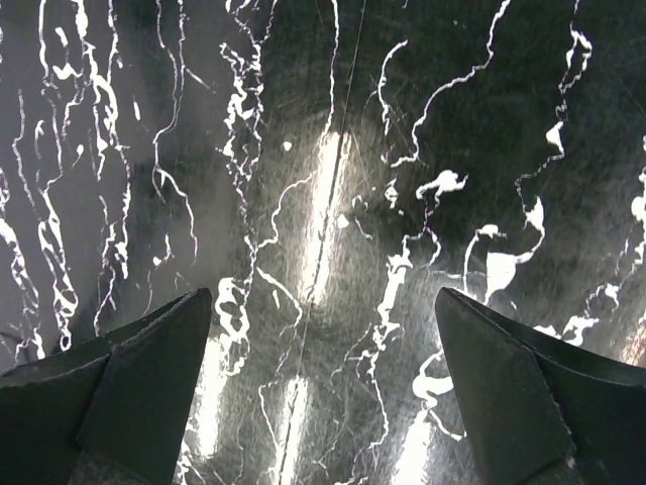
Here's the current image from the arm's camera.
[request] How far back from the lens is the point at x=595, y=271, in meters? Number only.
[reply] 0.170
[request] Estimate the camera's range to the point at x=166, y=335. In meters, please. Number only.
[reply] 0.108
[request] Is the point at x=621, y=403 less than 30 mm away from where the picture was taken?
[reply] no
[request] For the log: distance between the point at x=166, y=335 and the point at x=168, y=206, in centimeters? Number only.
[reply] 15.8
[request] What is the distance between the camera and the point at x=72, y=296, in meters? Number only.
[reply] 0.309
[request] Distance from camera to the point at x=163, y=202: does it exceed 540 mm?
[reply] no
